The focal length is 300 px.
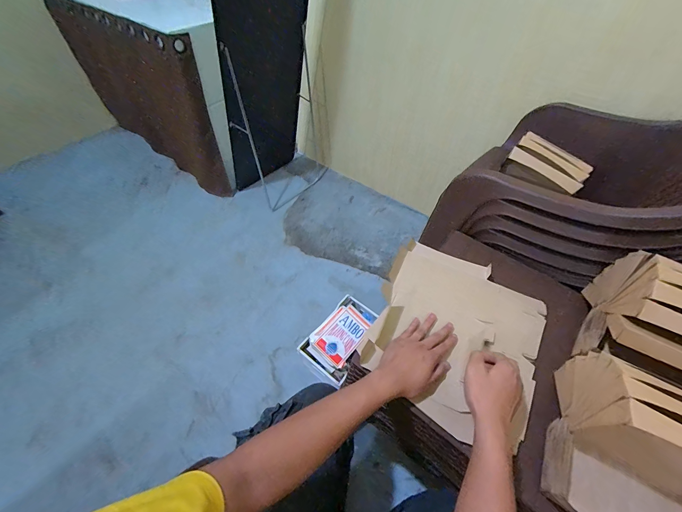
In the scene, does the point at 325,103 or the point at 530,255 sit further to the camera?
the point at 325,103

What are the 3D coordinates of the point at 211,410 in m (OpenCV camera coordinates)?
(-0.507, 0.605, 1.179)

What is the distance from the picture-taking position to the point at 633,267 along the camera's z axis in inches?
20.85

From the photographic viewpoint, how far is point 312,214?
1669 millimetres

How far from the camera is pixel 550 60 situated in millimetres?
968

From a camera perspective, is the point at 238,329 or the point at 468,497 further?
the point at 238,329

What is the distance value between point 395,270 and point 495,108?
84.1cm

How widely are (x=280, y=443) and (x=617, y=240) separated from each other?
72.3 cm

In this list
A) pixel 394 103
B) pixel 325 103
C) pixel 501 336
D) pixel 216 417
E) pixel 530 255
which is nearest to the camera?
pixel 501 336

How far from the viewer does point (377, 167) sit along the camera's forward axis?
5.318 feet

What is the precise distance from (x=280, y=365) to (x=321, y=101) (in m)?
1.34

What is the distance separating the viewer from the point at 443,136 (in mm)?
1308

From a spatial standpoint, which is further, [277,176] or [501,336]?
[277,176]

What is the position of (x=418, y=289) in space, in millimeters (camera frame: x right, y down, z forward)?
(166, 71, 642)

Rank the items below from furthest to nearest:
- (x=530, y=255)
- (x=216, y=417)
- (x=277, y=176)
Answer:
(x=277, y=176) → (x=216, y=417) → (x=530, y=255)

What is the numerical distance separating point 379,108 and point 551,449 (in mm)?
1430

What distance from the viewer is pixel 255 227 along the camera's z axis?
5.210 ft

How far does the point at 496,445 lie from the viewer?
15.08 inches

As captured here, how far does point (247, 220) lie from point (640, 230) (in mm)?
1492

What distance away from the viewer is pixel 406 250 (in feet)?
2.29

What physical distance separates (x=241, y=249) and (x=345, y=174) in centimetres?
75.9

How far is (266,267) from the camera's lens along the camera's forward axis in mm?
1433

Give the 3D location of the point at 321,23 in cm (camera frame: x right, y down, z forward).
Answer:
(-9.0, -104.7, 135.4)
